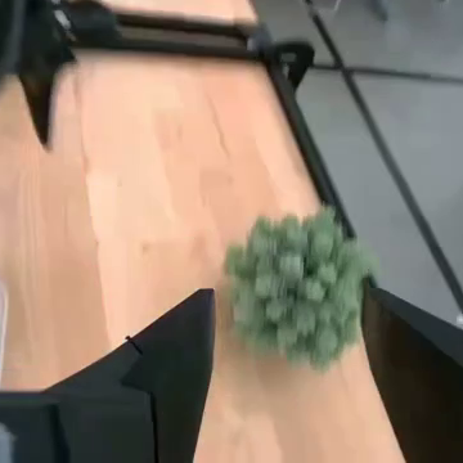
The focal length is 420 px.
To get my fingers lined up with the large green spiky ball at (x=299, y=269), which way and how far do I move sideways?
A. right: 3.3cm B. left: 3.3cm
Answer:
A
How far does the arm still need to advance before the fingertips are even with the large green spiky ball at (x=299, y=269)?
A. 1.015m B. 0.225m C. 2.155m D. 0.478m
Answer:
B
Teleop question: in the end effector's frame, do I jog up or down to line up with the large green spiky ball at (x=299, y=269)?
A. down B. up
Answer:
A
